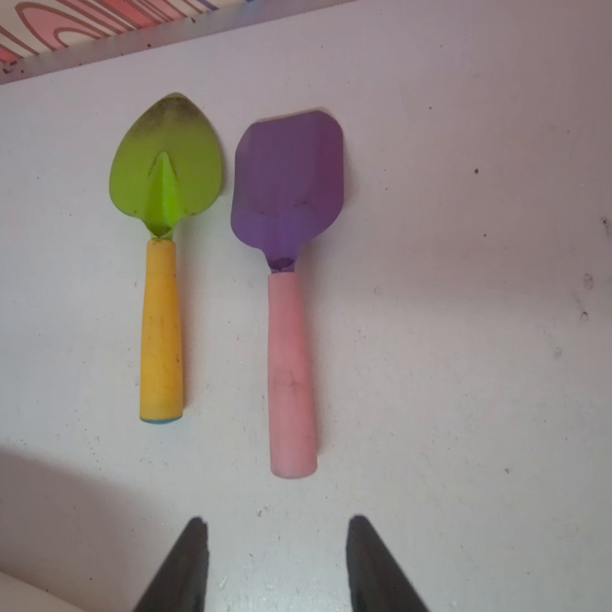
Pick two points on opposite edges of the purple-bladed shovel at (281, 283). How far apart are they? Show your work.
Real span ≈ 18.6 cm
Endpoints: (270, 451), (293, 116)
Span in the image = √((293 - 270)² + (451 - 116)²) = 336 px
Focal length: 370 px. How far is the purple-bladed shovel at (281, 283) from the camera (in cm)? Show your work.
Depth = focal length · real span / span in the image = 370 · 18.6 / 336 = 20.5 cm
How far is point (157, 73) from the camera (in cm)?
27.3
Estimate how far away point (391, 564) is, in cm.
7.6
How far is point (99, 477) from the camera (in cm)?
24.4
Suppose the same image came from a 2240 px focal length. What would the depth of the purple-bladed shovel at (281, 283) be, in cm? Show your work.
Depth = focal length · real span / span in the image = 2240 · 18.6 / 336 = 124.0 cm
